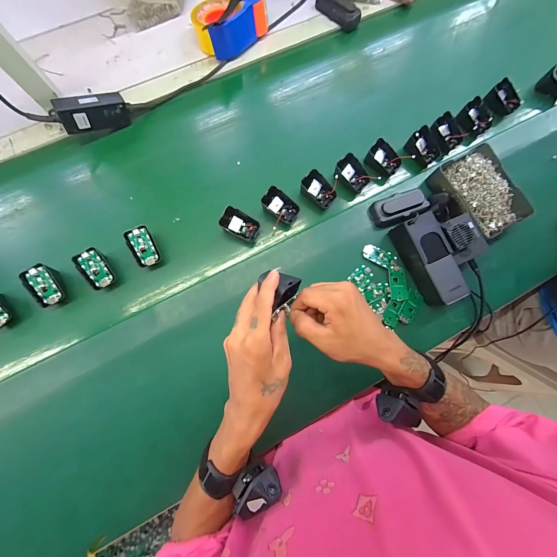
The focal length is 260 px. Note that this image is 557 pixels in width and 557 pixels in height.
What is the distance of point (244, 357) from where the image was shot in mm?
246

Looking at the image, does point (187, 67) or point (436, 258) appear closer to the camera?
point (436, 258)

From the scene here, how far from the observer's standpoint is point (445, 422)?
0.329 metres

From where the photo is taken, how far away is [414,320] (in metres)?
0.464

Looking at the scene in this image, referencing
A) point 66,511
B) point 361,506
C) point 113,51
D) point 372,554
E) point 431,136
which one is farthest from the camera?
point 113,51

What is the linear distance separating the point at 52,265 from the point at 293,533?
539 mm

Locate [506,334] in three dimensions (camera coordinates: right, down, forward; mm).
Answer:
(569, 140, 637)

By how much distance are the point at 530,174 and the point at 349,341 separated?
0.605 metres

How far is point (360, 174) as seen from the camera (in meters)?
0.499

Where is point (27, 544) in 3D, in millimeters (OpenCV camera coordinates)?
(-380, 403, 387)

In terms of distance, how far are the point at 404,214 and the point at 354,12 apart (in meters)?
0.497

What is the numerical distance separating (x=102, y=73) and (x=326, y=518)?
2.812ft

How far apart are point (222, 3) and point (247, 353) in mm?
727

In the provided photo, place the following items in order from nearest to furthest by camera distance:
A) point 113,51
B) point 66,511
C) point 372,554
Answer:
point 372,554, point 66,511, point 113,51

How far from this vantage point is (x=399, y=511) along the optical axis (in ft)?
0.695

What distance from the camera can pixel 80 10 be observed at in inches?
23.33

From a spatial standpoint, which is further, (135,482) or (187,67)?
(187,67)

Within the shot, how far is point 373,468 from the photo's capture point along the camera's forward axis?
0.261 metres

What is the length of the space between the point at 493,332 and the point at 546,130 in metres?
0.483

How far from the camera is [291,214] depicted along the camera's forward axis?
1.588 feet

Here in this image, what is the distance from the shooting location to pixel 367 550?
19.4 cm

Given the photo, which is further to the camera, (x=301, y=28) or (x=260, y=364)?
(x=301, y=28)

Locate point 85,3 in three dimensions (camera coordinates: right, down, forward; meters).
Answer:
(-0.445, -0.636, 0.589)
